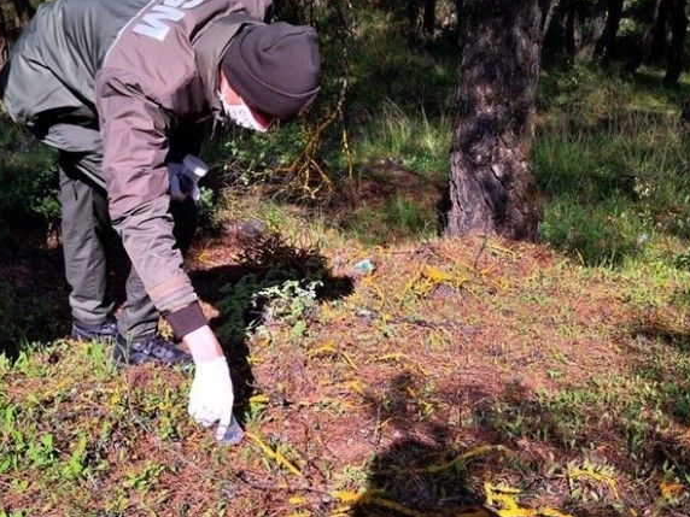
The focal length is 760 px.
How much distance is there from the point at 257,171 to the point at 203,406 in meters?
3.67

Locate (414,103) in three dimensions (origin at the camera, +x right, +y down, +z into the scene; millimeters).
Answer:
(955, -2153, 10507)

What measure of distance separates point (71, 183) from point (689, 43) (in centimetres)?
1925

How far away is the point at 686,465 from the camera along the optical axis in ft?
8.44

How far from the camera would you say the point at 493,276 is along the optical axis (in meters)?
4.11

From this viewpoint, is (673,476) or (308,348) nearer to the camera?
(673,476)

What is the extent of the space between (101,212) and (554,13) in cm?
2027

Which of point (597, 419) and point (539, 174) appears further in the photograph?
point (539, 174)

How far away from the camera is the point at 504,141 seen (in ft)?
14.8

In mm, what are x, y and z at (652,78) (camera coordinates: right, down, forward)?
(6215, -3646, 15626)

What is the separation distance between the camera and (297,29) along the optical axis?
2447mm

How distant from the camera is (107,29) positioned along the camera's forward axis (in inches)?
105

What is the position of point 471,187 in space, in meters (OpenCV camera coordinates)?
(0.75, -0.43, 4.58)

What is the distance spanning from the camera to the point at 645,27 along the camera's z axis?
62.1 feet

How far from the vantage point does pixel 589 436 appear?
8.86 feet

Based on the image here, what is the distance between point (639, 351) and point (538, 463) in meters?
1.14

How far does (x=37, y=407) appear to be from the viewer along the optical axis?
8.54 feet

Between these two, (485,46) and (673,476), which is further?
(485,46)

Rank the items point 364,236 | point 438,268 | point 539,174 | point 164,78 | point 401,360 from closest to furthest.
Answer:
point 164,78 → point 401,360 → point 438,268 → point 364,236 → point 539,174

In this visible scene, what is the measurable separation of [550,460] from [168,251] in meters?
1.44

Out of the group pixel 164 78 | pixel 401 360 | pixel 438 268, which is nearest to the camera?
pixel 164 78

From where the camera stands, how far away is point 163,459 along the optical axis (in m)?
2.51

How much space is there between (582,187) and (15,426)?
17.2 ft
